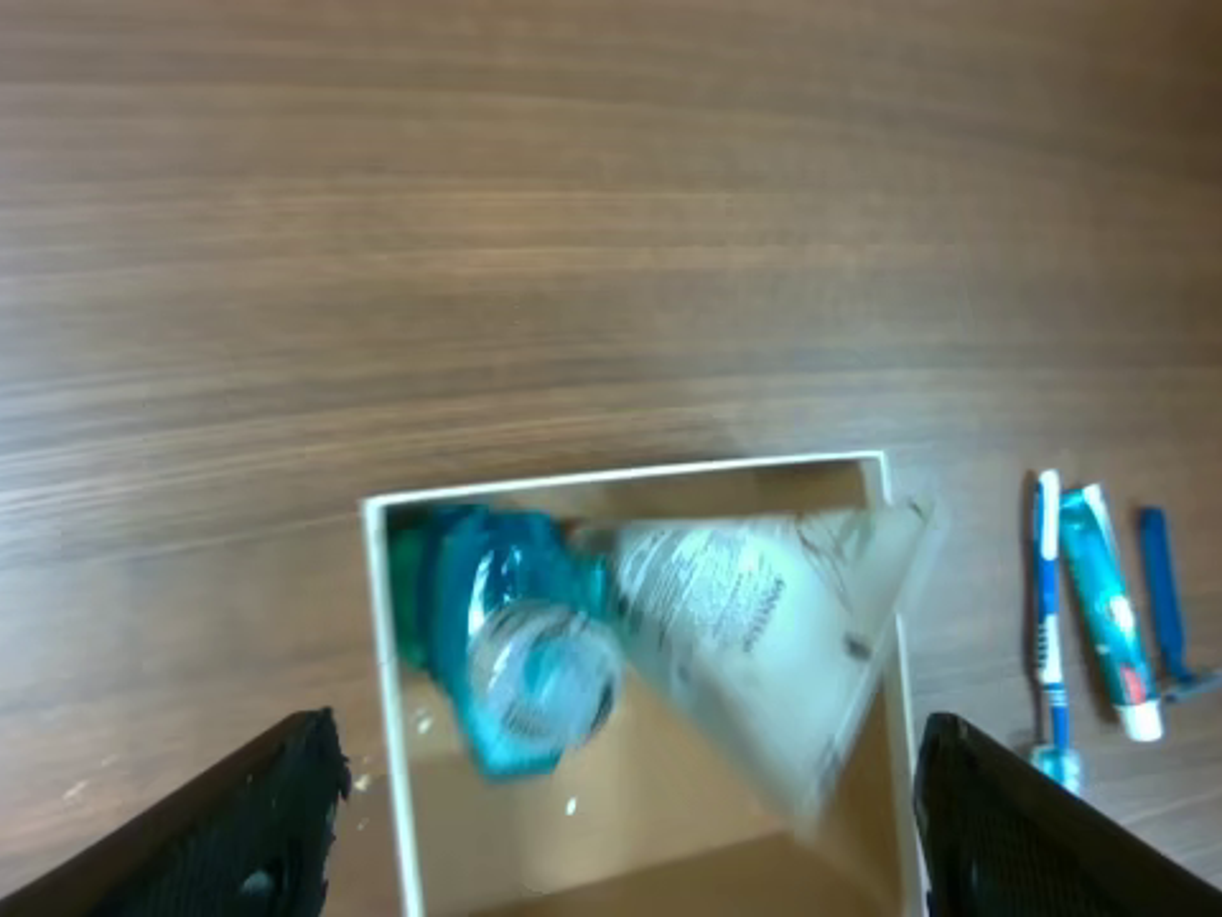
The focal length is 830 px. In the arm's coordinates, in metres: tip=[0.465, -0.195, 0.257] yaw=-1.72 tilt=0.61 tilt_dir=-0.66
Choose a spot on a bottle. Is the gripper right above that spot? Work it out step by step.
Bottle: pixel (510, 668)
Where the gripper would land: (477, 624)
Gap right in the picture ≈ 0.005 m
Gap up in the picture ≈ -0.008 m
Picture right, in the arm's axes = (cos(yaw), sin(yaw)) = (cos(-1.72), sin(-1.72)) = (-0.149, -0.989)
Picture up, in the arm's axes = (-sin(yaw), cos(yaw)) = (0.989, -0.149)
Move = gap right × picture right + gap up × picture up = 0.005 × (-0.149, -0.989) + (-0.008) × (0.989, -0.149) = (-0.009, -0.004) m
Target = tip + move = (0.465, -0.195) + (-0.009, -0.004) = (0.456, -0.199) m
Length of the move = √((-0.009)² + (-0.004)²) = 0.010 m
Lined up (within 0.02 m)? 0.010 < 0.02, so yes
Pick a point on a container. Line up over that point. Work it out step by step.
Container: pixel (632, 477)
Where the gripper would land: (477, 624)
Gap right in the picture ≈ 0.088 m
Gap up in the picture ≈ 0.044 m
Picture right, in the arm's axes = (cos(yaw), sin(yaw)) = (cos(-1.72), sin(-1.72)) = (-0.149, -0.989)
Picture up, in the arm's axes = (-sin(yaw), cos(yaw)) = (0.989, -0.149)
Move = gap right × picture right + gap up × picture up = 0.088 × (-0.149, -0.989) + 0.044 × (0.989, -0.149) = (0.030, -0.094) m
Target = tip + move = (0.465, -0.195) + (0.030, -0.094) = (0.495, -0.289) m
Length of the move = √(0.030² + (-0.094)²) = 0.099 m
Lined up already (within 0.02 m)? 0.099 ≥ 0.02, so no
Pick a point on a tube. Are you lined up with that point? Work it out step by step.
Tube: pixel (747, 625)
Where the gripper would land: (477, 624)
Gap right in the picture ≈ 0.068 m
Gap up in the picture ≈ -0.001 m
Picture right, in the arm's axes = (cos(yaw), sin(yaw)) = (cos(-1.72), sin(-1.72)) = (-0.149, -0.989)
Picture up, in the arm's axes = (-sin(yaw), cos(yaw)) = (0.989, -0.149)
Move = gap right × picture right + gap up × picture up = 0.068 × (-0.149, -0.989) + (-0.001) × (0.989, -0.149) = (-0.011, -0.067) m
Target = tip + move = (0.465, -0.195) + (-0.011, -0.067) = (0.454, -0.262) m
Length of the move = √((-0.011)² + (-0.067)²) = 0.068 m
Lined up (within 0.02 m)? 0.068 ≥ 0.02, so no
